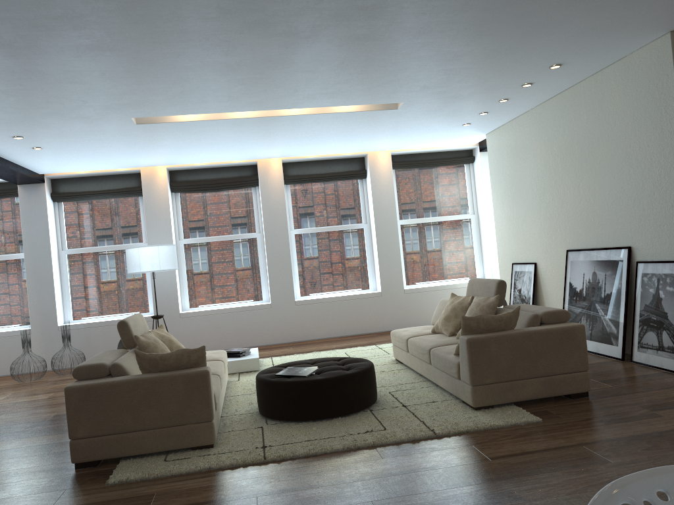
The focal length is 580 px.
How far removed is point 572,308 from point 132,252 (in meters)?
5.74

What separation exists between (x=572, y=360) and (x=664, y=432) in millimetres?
1004

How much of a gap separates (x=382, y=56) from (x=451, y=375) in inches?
110

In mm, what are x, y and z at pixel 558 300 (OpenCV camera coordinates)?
(2801, 612, 7381)

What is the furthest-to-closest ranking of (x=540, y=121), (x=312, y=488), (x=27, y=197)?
(x=27, y=197) → (x=540, y=121) → (x=312, y=488)

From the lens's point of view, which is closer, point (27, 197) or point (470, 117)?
point (470, 117)

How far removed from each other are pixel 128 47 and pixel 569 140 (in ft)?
16.2

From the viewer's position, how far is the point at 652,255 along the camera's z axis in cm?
558

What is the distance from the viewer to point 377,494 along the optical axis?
3176 mm

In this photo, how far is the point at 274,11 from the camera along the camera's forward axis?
393 centimetres

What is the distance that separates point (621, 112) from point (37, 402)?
7.02 meters

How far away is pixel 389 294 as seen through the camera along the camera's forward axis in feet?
32.1

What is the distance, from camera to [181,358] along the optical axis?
4280 mm

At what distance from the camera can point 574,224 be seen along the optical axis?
6.85m

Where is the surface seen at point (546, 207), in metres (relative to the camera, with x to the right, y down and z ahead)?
(2.68, -0.58, 7.45)

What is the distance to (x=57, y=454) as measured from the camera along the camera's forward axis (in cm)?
449

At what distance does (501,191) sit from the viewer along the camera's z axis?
8.70 meters

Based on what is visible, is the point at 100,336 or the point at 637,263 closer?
the point at 637,263

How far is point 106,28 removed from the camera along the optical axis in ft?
12.9

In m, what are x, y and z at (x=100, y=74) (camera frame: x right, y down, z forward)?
(-1.95, -1.47, 4.81)

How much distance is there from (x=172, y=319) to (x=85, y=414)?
5.23 m

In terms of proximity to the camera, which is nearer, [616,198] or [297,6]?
[297,6]

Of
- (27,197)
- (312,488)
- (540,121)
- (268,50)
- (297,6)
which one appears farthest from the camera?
(27,197)
